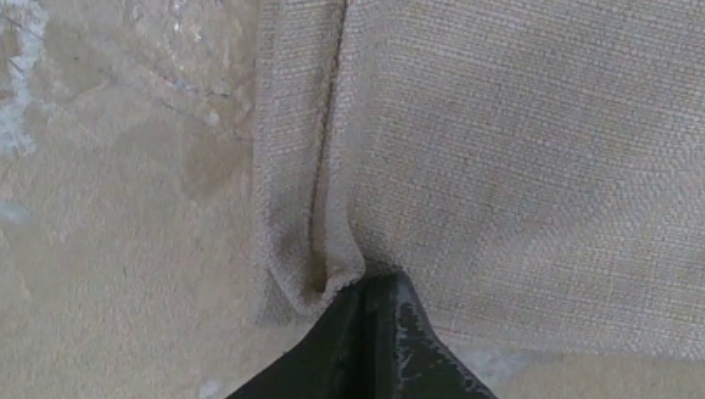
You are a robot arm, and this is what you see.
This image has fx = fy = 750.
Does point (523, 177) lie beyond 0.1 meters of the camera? yes
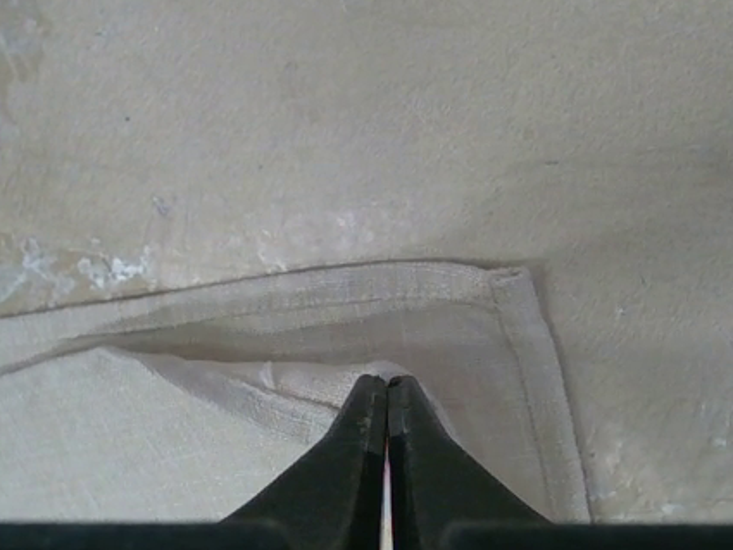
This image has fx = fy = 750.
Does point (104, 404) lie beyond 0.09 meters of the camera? yes
